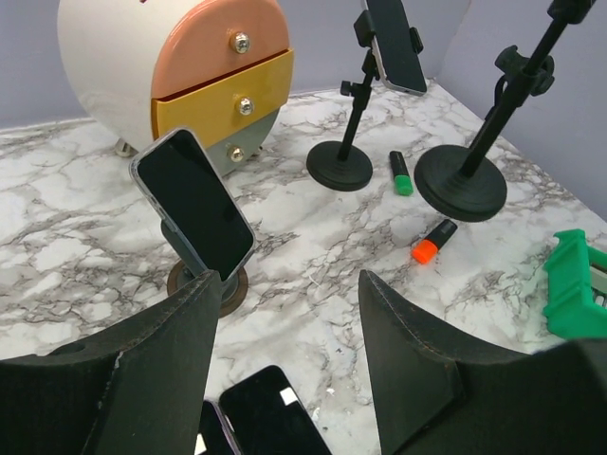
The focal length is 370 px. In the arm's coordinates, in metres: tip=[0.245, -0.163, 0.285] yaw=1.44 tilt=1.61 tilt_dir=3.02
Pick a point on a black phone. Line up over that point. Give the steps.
Black phone: at (396, 46)
Spot straight below the gripper: (247, 441)
Offset right in the image ≈ 0.124 m
Offset up in the image ≈ 0.371 m
Image right, in the arm's axes = (cos(yaw), sin(yaw)) = (cos(1.44), sin(1.44)) = (0.130, 0.991)
Image up, in the arm's axes = (-sin(yaw), cos(yaw)) = (-0.991, 0.130)
Move = offset right × image right + offset up × image up = 0.124 × (0.130, 0.991) + 0.371 × (-0.991, 0.130) = (-0.352, 0.171) m
Goal = tip + move = (0.245, -0.163) + (-0.352, 0.171) = (-0.107, 0.008) m
Distance to move = √((-0.352)² + 0.171²) = 0.391 m
Lined up already (within 0.02 m)? 0.391 ≥ 0.02, so no
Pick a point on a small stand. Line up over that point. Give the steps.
Small stand: at (458, 180)
Spot straight below the gripper: (247, 441)
Offset right in the image ≈ 0.198 m
Offset up in the image ≈ 0.229 m
Image right, in the arm's axes = (cos(yaw), sin(yaw)) = (cos(1.44), sin(1.44)) = (0.130, 0.991)
Image up, in the arm's axes = (-sin(yaw), cos(yaw)) = (-0.991, 0.130)
Move = offset right × image right + offset up × image up = 0.198 × (0.130, 0.991) + 0.229 × (-0.991, 0.130) = (-0.201, 0.226) m
Goal = tip + move = (0.245, -0.163) + (-0.201, 0.226) = (0.044, 0.063) m
Distance to move = √((-0.201)² + 0.226²) = 0.302 m
Lined up already (within 0.02 m)? 0.302 ≥ 0.02, so no
